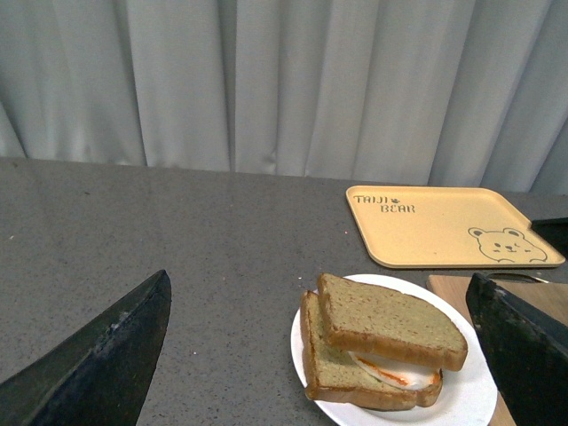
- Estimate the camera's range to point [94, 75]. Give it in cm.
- 63.1cm
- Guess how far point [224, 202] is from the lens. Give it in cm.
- 63.8cm
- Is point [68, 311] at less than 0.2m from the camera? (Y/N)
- N
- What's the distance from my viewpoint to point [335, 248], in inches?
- 21.3in
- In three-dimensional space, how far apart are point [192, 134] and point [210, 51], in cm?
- 16.2cm
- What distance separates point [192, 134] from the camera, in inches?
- 27.3in
